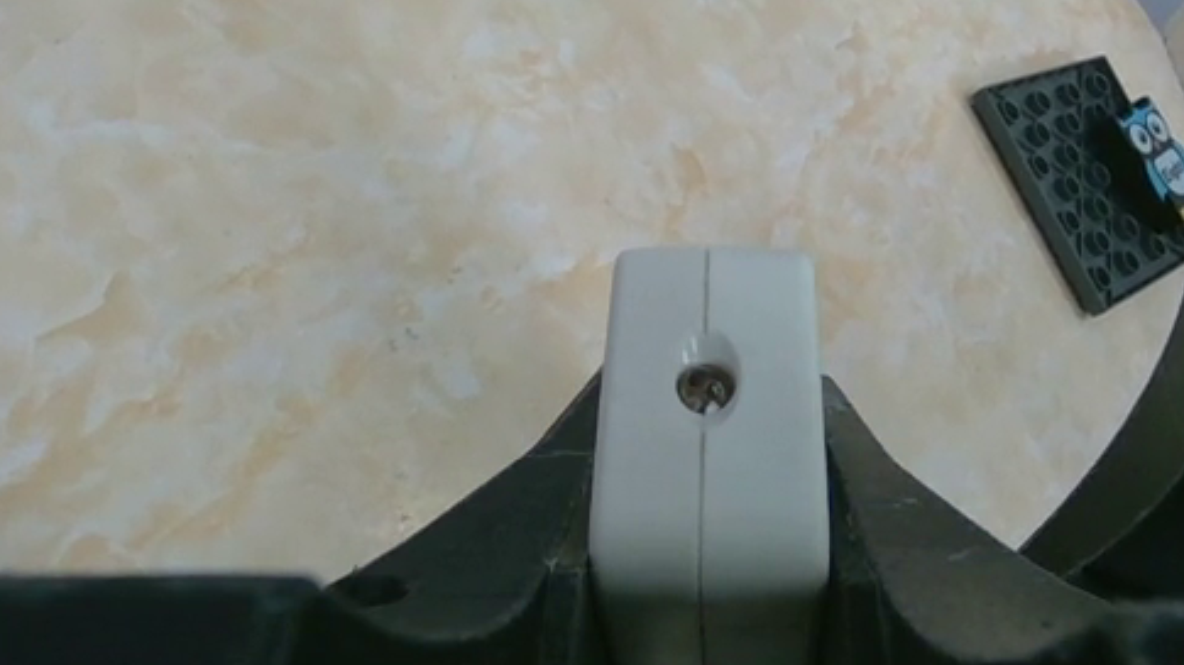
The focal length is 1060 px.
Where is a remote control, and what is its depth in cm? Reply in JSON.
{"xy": [708, 507], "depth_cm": 8.8}
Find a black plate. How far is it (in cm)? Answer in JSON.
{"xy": [1075, 177], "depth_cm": 55.3}
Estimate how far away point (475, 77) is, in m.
0.38
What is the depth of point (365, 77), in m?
0.36
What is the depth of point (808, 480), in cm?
9.0
